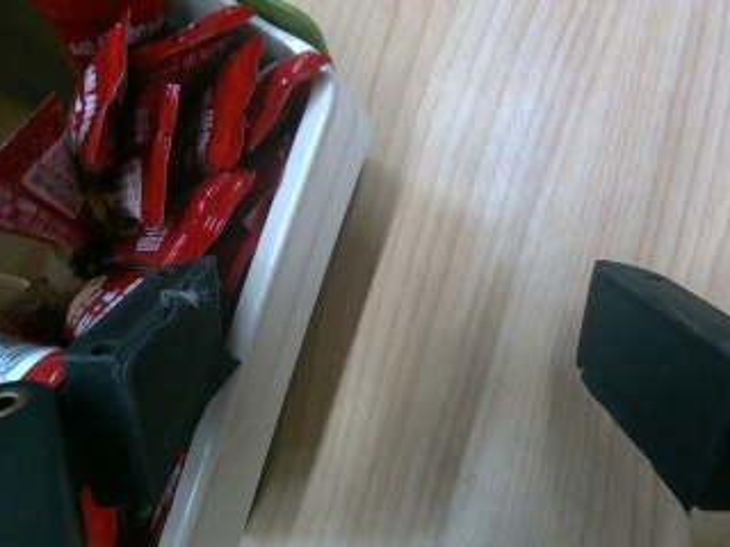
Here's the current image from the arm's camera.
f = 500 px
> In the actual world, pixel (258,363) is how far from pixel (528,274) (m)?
Roughly 0.076 m.
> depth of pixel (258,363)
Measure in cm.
Roughly 11.0 cm.
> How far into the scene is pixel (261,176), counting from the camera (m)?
Roughly 0.123 m.
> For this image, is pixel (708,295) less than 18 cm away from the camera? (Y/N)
Y.
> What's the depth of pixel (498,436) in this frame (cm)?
Roughly 13.0 cm.
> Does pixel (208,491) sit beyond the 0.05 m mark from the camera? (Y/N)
Y.
